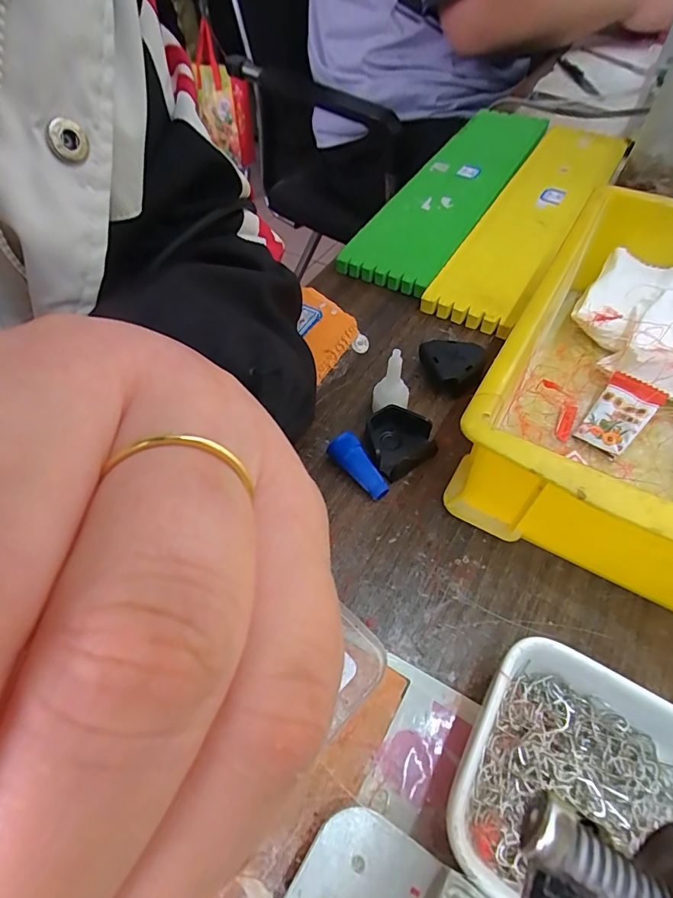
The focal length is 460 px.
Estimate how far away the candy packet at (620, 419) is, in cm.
26.3
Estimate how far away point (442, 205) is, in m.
0.428
